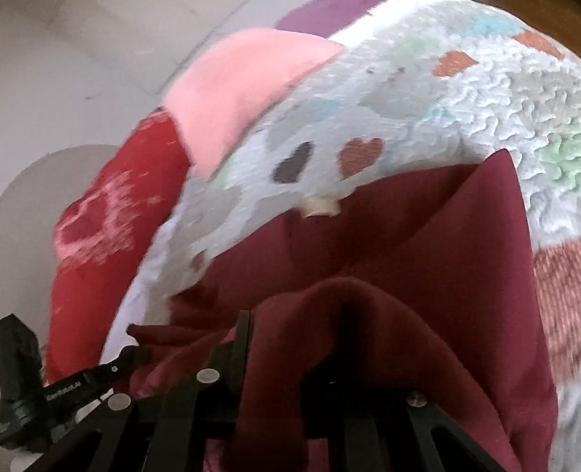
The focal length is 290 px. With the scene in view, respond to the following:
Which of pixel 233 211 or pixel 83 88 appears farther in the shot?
pixel 83 88

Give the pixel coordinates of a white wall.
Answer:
(9, 60)

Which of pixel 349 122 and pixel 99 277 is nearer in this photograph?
pixel 349 122

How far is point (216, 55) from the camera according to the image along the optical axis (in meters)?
0.546

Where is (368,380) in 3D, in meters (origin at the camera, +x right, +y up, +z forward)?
(0.023, -0.041, 0.073)

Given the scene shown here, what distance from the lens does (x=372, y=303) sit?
0.265 feet

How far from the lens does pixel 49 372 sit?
441 millimetres

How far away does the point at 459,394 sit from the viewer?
68 millimetres

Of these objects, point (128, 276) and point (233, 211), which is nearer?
point (233, 211)

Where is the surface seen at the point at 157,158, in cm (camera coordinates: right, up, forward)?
(-34.4, 20.5, 67.4)

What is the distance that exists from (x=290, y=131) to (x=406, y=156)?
239 mm

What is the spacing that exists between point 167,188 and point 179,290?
1.117 feet

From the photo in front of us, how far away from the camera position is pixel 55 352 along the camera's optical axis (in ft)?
1.495

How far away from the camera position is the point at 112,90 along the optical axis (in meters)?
1.739

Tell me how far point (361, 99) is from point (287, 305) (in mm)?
355

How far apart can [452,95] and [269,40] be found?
42.8 centimetres

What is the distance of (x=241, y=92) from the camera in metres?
0.508

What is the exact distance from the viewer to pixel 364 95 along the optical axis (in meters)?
0.357
